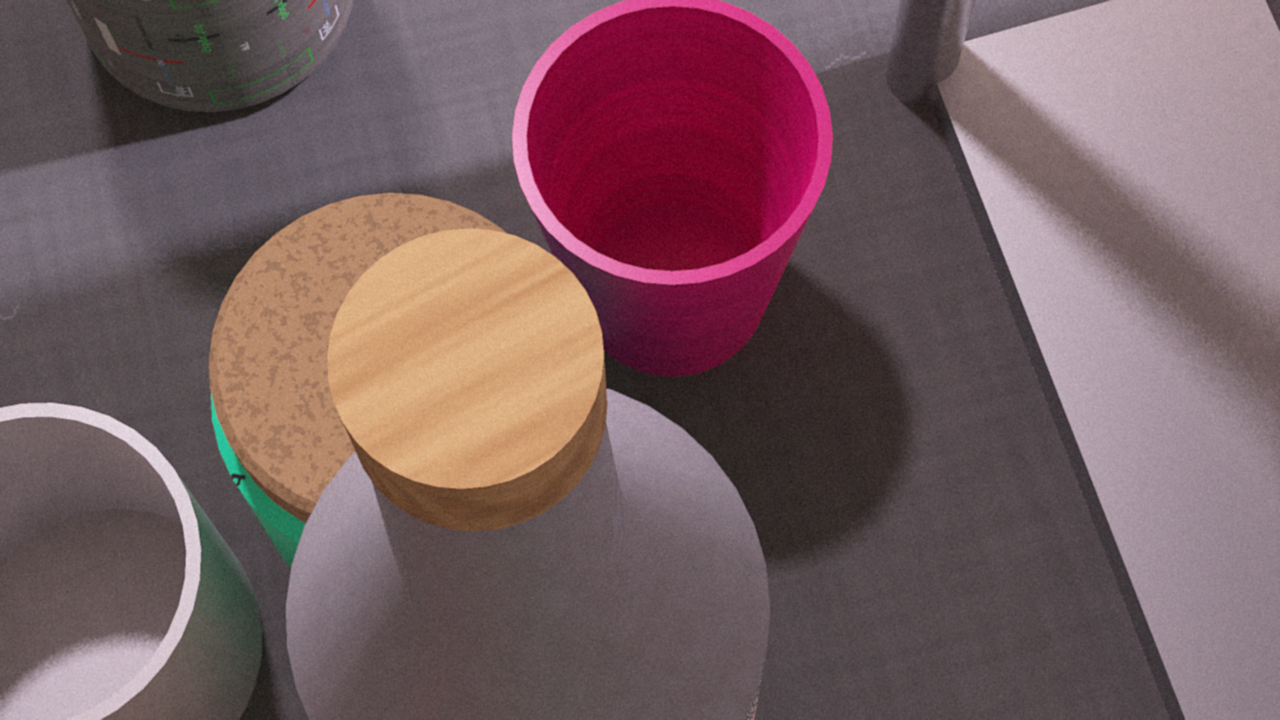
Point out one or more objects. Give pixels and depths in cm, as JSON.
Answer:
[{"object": "bottle", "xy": [513, 515], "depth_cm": 25.0}]

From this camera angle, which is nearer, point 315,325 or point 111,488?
point 315,325

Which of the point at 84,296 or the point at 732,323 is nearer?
the point at 732,323

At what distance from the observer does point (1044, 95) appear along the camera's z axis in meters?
0.572

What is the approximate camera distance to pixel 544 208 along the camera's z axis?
48.0cm

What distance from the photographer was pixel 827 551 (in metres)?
0.545

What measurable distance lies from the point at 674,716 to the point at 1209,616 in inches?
9.28

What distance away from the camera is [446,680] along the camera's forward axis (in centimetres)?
30.8

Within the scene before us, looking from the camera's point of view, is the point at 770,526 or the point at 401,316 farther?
the point at 770,526

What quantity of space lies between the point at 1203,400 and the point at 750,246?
0.386ft

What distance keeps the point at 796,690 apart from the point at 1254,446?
0.411ft

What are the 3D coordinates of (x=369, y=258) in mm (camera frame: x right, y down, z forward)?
(-54, -20, 449)

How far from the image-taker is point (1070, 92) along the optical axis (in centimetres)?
57.2

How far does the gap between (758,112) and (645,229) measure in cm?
6.2

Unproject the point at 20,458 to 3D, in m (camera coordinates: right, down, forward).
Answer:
(-0.139, 0.022, 0.501)

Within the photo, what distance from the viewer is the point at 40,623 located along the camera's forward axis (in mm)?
537

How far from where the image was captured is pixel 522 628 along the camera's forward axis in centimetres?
29.6

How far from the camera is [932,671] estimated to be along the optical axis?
0.534 metres
